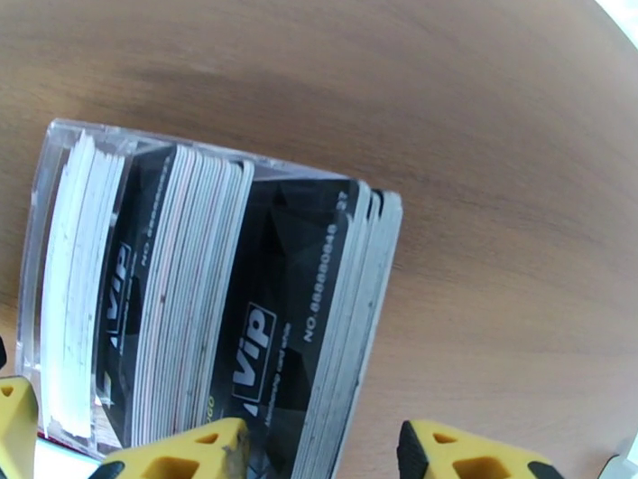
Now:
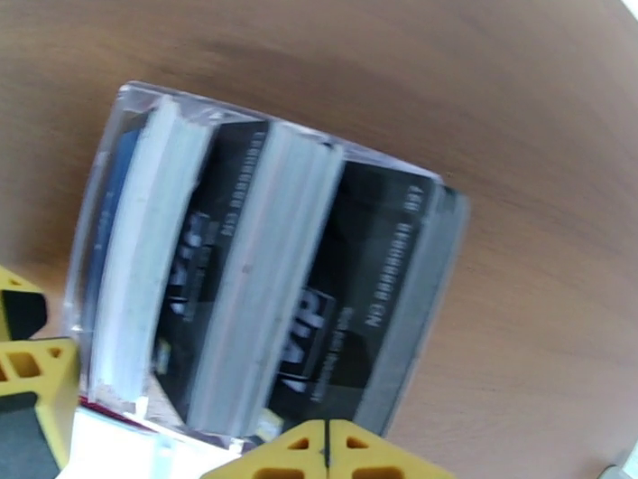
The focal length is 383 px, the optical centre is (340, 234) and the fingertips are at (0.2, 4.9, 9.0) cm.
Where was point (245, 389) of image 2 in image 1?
[181, 419]
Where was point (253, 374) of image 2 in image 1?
[185, 405]
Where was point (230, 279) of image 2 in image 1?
[150, 310]
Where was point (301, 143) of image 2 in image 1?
[211, 164]
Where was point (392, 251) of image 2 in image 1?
[322, 258]
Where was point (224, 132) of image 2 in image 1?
[141, 161]
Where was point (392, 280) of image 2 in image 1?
[322, 289]
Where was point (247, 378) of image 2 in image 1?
[181, 409]
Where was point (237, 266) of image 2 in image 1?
[155, 296]
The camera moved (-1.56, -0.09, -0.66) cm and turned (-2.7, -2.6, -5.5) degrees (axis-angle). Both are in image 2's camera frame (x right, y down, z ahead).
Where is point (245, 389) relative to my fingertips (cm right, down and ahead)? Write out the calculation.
Same point in image 1: (181, 419)
Lens distortion: too large to triangulate
Depth ≈ 9.5 cm
Right of the camera ≈ -2.6 cm
Down from the camera ≈ 4.2 cm
From the fingertips = (right, down, depth) − fingertips = (-2.6, 4.2, 9.5) − (0.2, 4.9, 9.0) = (-2.8, -0.7, 0.5) cm
Between the fingers? maybe
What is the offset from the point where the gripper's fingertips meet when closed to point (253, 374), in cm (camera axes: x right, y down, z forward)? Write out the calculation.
Same point in image 1: (185, 405)
Lens distortion: too large to triangulate
Depth ≈ 9.6 cm
Right of the camera ≈ -2.4 cm
Down from the camera ≈ 3.7 cm
From the fingertips = (right, down, depth) − fingertips = (-2.4, 3.7, 9.6) − (0.2, 4.9, 9.0) = (-2.6, -1.2, 0.6) cm
Between the fingers? maybe
